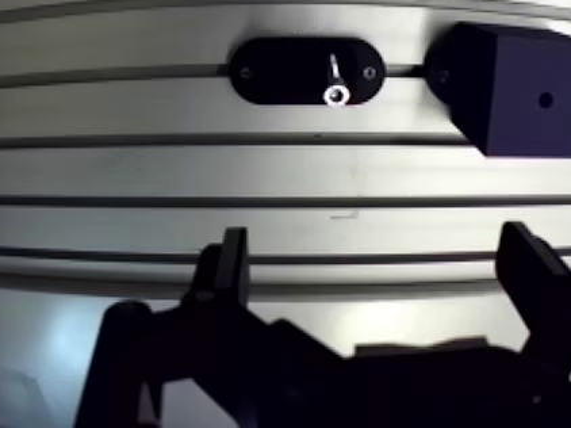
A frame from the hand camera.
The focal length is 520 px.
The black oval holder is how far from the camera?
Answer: Roughly 33.5 centimetres.
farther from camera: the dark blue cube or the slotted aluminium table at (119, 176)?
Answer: The slotted aluminium table, I'd say.
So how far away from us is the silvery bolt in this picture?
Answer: 30.8 centimetres or so.
